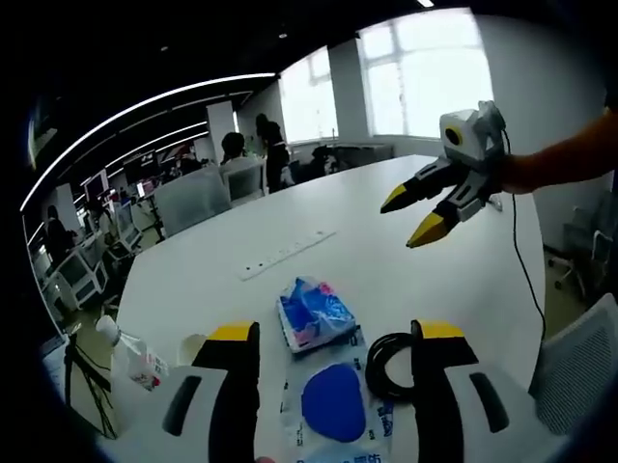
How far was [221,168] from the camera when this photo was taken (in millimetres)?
1485

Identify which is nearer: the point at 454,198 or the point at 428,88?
the point at 454,198

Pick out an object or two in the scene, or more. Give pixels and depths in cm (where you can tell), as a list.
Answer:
- blue tissue pack [311, 313]: 26.6 cm
- blue disc [333, 405]: 18.4 cm
- coiled black cable [389, 365]
- white table [241, 299]: 38.3 cm
- white power strip [287, 254]: 51.3 cm

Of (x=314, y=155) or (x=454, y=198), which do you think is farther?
(x=314, y=155)

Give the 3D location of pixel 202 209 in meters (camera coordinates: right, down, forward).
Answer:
(-0.746, -0.166, 1.033)

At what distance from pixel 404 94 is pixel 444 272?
8.289ft

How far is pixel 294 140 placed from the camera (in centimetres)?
390.4

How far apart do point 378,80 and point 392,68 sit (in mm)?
298

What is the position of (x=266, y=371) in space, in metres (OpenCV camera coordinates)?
(-0.090, 0.195, 0.241)

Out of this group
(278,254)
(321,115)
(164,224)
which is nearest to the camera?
(278,254)

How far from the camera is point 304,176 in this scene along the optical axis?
2560mm

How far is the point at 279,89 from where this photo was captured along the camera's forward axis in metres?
3.480

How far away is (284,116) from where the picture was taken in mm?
3780

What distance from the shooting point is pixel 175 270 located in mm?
506

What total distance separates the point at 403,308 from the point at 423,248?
0.196 meters

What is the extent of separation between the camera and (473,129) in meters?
0.151

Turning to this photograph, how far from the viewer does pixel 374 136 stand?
251.0cm

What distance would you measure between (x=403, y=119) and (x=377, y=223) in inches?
88.30
